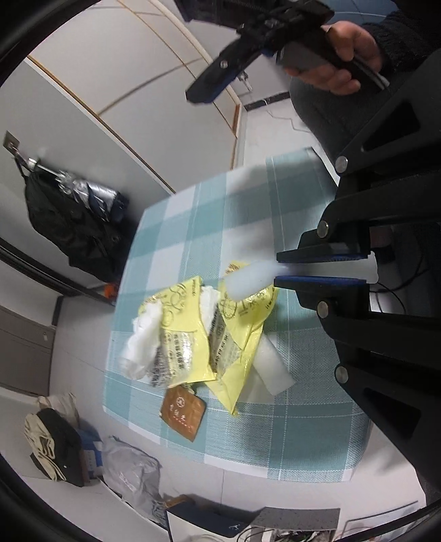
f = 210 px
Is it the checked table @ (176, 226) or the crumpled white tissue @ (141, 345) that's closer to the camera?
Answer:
The crumpled white tissue.
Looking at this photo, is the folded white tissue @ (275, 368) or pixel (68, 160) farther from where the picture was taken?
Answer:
Pixel (68, 160).
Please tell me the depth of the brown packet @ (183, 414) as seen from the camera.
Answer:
Approx. 19.2 cm.
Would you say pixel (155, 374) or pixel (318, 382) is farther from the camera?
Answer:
Pixel (155, 374).
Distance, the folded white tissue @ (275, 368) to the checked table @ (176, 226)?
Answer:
Approx. 28.7 cm.
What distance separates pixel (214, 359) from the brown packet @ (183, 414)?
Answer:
Approx. 8.9 cm.
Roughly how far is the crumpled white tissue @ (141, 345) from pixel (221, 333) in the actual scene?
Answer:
Approx. 9.0 cm.
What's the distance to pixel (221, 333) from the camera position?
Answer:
Approx. 18.4 cm.
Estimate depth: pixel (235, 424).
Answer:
Approx. 17.0 cm.
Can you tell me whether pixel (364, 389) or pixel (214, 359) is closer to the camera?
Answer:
Pixel (364, 389).
